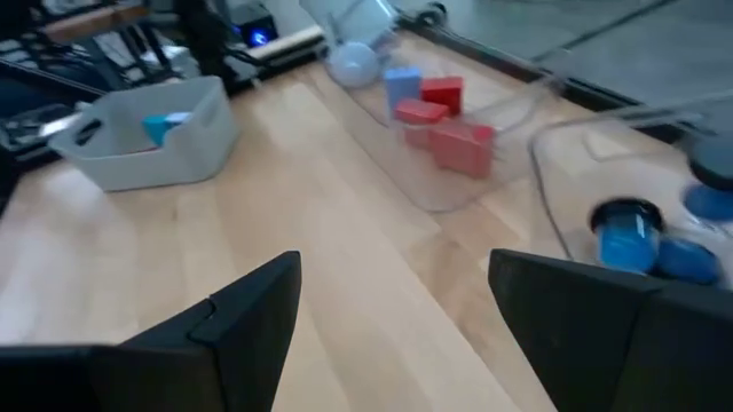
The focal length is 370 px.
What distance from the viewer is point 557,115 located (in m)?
0.435

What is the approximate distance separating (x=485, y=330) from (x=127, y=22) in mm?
1938

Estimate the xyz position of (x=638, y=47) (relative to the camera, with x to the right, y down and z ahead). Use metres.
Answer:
(1.587, -0.916, 2.134)

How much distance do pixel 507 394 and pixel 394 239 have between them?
0.156 metres

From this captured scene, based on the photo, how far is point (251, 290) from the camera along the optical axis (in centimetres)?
7.8

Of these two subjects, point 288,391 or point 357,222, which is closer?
point 288,391

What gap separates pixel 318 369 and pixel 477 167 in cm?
23.7

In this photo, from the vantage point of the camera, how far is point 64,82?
0.558 meters

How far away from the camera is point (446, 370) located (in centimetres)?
25.4

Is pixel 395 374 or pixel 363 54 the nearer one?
pixel 395 374

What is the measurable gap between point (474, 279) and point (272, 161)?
0.299m

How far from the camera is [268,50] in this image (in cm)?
73.4

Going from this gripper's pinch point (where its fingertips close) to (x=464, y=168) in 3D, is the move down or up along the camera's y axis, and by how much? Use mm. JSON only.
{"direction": "up", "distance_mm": 56}

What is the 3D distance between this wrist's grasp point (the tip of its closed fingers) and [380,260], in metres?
0.226

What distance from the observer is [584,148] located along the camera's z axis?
0.386 m

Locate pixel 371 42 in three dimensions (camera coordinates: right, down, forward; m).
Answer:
(0.010, -0.239, 0.544)

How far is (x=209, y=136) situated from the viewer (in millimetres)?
465

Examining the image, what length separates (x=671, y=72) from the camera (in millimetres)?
1886

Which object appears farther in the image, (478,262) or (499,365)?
(478,262)

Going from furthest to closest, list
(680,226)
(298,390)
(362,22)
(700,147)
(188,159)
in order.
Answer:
(362,22)
(188,159)
(680,226)
(298,390)
(700,147)

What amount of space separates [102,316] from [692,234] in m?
0.494

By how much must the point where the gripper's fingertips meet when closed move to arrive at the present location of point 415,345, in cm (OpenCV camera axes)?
(2.6, 8.4, 16.2)

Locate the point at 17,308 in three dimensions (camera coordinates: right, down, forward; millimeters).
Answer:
(-355, 105, 377)

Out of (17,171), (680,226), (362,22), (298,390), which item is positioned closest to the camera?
(298,390)

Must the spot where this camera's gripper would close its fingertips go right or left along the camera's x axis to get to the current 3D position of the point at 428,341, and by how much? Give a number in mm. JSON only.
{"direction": "right", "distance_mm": 36}

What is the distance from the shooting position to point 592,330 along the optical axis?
0.218ft

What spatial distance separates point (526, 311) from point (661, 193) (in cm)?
32.8
